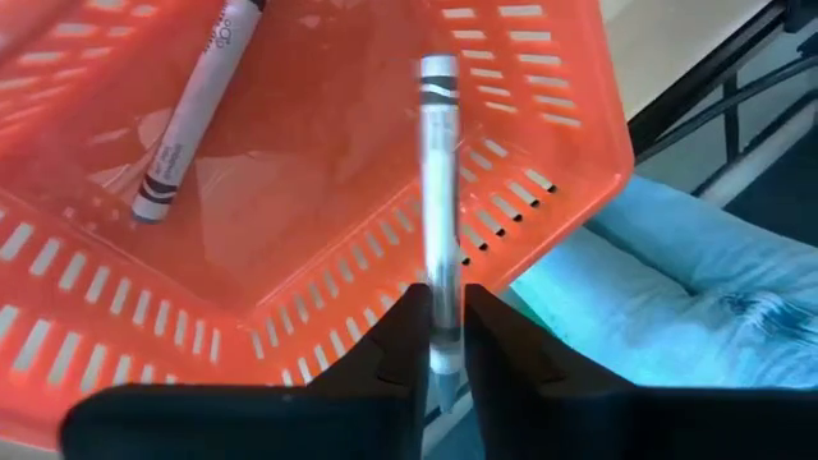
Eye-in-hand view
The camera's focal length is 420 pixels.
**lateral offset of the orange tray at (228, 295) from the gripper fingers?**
left by 7.8cm

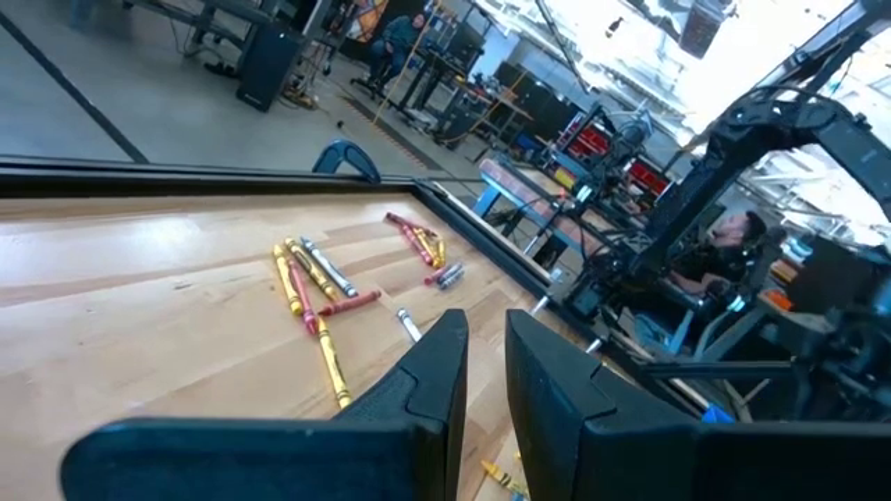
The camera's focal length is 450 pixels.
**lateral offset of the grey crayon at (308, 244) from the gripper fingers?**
left by 15.5cm

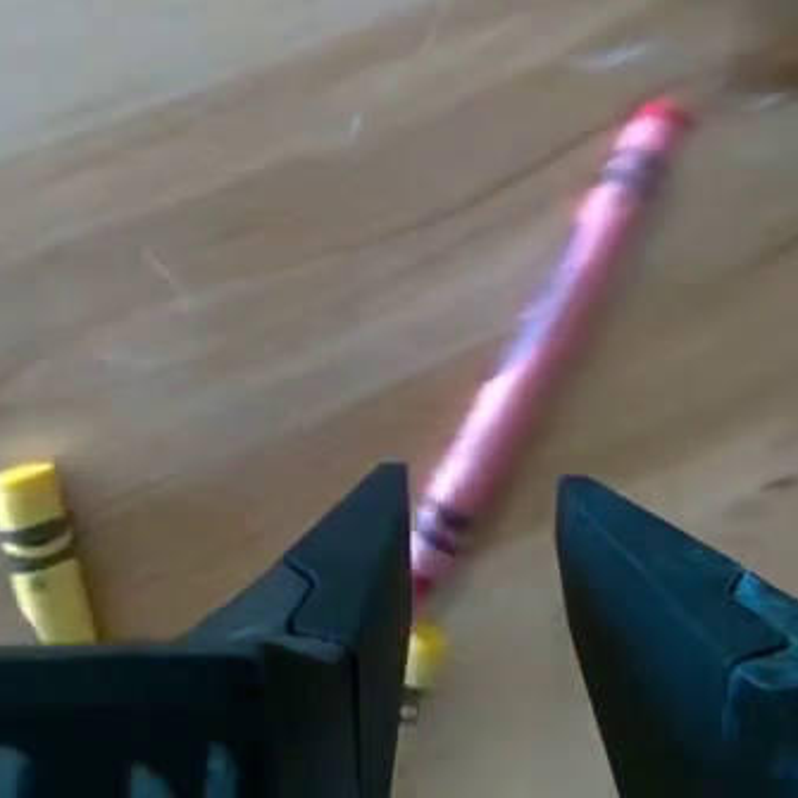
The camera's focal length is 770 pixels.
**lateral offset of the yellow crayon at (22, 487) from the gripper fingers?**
left by 6.9cm

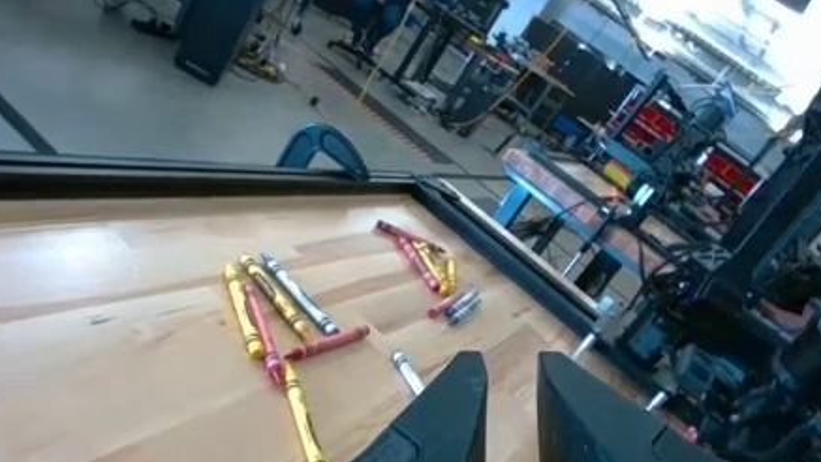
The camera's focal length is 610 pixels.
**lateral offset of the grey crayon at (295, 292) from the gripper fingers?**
left by 13.3cm

